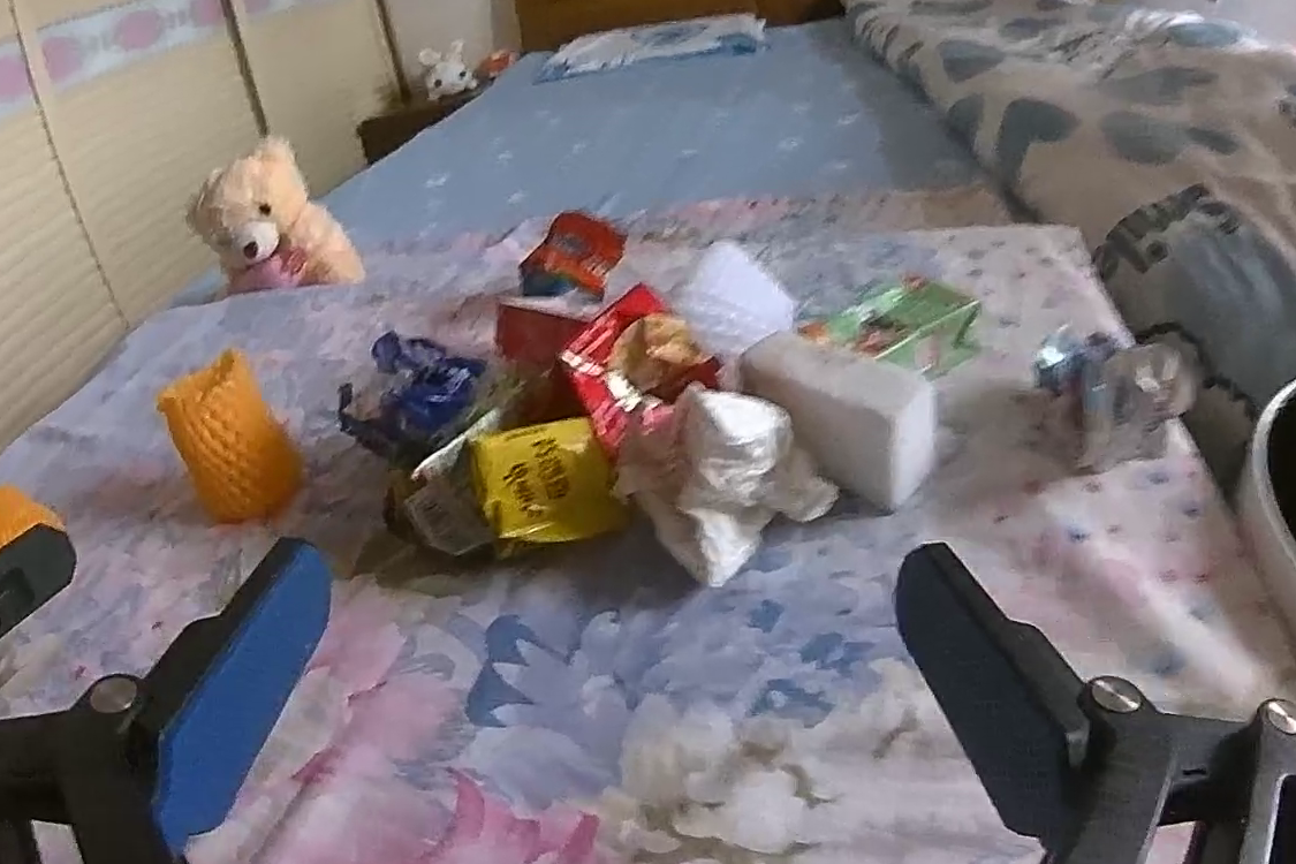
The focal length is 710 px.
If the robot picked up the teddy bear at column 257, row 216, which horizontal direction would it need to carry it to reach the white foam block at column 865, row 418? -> right
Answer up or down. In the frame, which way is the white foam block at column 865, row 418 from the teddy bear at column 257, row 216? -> down
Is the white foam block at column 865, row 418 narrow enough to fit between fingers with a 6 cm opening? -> yes
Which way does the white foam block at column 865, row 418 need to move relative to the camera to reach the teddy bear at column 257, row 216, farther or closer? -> farther
